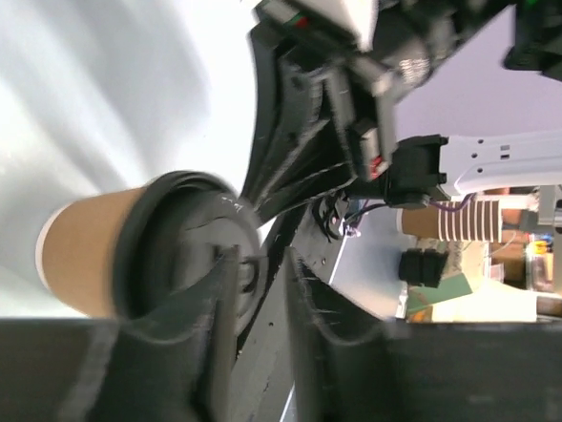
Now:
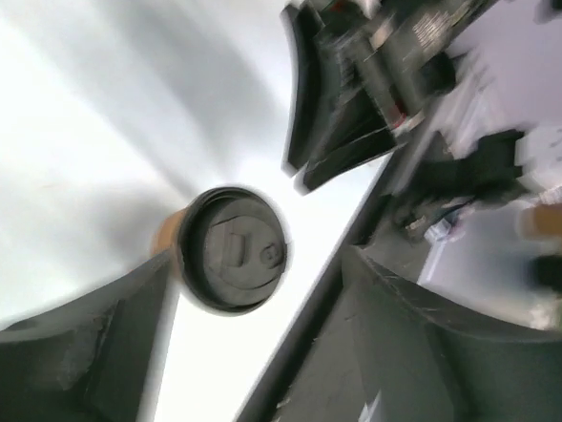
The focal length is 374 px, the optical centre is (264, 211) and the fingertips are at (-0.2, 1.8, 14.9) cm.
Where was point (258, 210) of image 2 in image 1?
[236, 210]
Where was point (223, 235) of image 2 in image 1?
[197, 243]
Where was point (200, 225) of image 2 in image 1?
[162, 222]
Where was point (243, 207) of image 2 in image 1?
[221, 205]
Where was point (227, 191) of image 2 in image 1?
[195, 177]
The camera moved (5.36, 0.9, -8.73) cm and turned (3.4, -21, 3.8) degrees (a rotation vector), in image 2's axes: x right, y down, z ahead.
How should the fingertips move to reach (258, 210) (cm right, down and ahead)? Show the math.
In image 1: (236, 210)
Lens distortion: small
With the camera's turn undone = (236, 210) rotated by (-3.4, 21, -3.8) degrees = (377, 230)
Parallax in x = 377 - 258 = 119 px
Pixels from centre = 377 - 264 = 113 px
Depth = (focal length × move right - pixels from centre × move ahead) / parallax = (374 × 5.36 - 113 × (-8.73)) / 119 = (2004.64 - (-986.49)) / 119 = 2991.13 / 119 = 25.1 cm
Right of the camera = (x - centre x) × depth / focal length = (258 - 264) × 25.1 / 374 = -0.4 cm
Down from the camera = (y - centre y) × depth / focal length = (210 - 211) × 25.1 / 374 = -0.1 cm
From the fingertips = (right, down, depth) - fingertips = (-0.4, -0.1, 25.1) - (-0.2, 1.8, 14.9) = (-0.2, -1.9, 10.2) cm
If I closed now, would that point be between the fingertips? no
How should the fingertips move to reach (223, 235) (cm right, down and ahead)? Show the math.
In image 1: (197, 243)
Lens distortion: small
With the camera's turn undone = (197, 243) rotated by (-3.4, 21, -3.8) degrees = (339, 266)
Parallax in x = 339 - 223 = 116 px
Pixels from centre = 339 - 264 = 75 px
Depth = (focal length × move right - pixels from centre × move ahead) / parallax = (374 × 5.36 - 75 × (-8.73)) / 116 = (2004.64 - (-654.75)) / 116 = 2659.39 / 116 = 22.9 cm
Right of the camera = (x - centre x) × depth / focal length = (223 - 264) × 22.9 / 374 = -2.5 cm
Down from the camera = (y - centre y) × depth / focal length = (235 - 211) × 22.9 / 374 = 1.5 cm
From the fingertips = (right, down, depth) - fingertips = (-2.5, 1.5, 22.9) - (-0.2, 1.8, 14.9) = (-2.3, -0.3, 8.0) cm
If I closed now, would that point be between the fingertips? no
